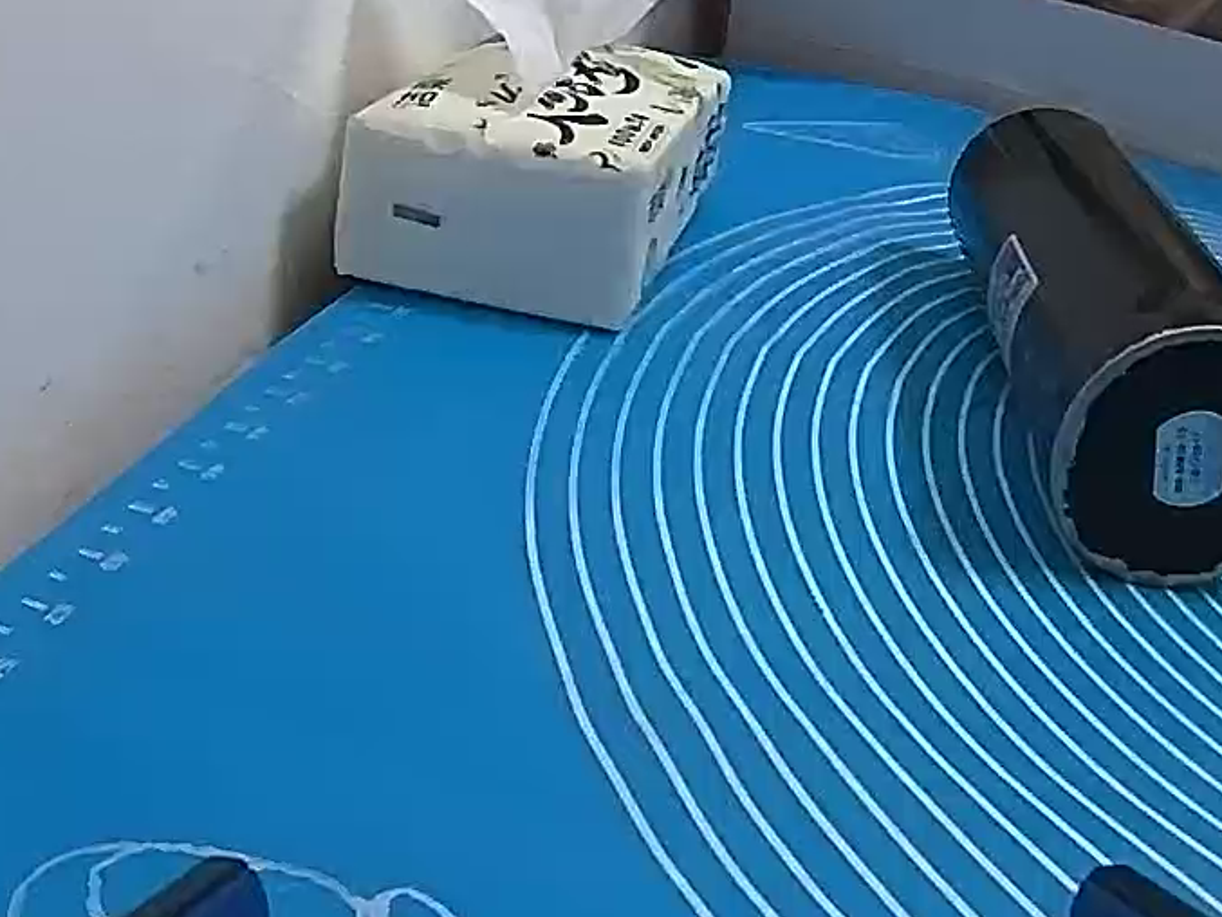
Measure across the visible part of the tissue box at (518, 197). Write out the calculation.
Physical span ≈ 6.6 cm
Edges: (496, 305), (543, 84)
Span in pixels = √((543 - 496)² + (305 - 84)²) = 226 px
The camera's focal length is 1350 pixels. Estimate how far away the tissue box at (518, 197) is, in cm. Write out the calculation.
Distance = focal length · physical span / span in pixels = 1350 · 6.6 / 226 = 39.4 cm
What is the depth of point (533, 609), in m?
0.272
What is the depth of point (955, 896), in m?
0.219
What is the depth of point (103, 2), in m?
0.267
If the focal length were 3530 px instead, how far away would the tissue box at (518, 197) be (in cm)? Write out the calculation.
Distance = focal length · physical span / span in pixels = 3530 · 6.6 / 226 = 103.1 cm
